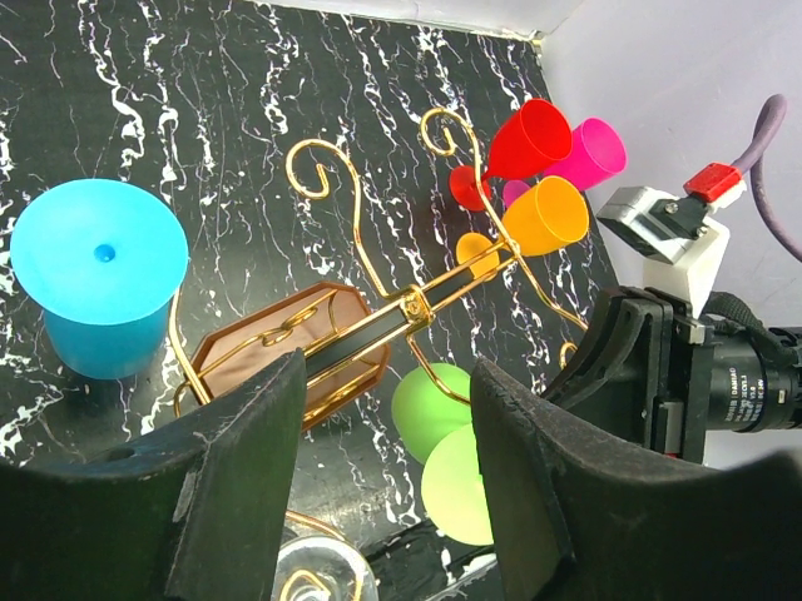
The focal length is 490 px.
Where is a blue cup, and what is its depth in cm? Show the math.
Location: (98, 247)
Opposite edges: (43, 308), (183, 234)
Span in the image = √((183 − 43)² + (308 − 234)²) = 158 px
Real span ≈ 7.1 cm
Distance from the camera = focal length × real span / span in the image = 490 × 7.1 / 158 = 22.0 cm
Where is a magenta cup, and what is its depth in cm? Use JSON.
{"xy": [597, 157], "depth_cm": 67.2}
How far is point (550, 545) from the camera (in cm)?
7.2
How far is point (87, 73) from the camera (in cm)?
52.6
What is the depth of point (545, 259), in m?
0.773
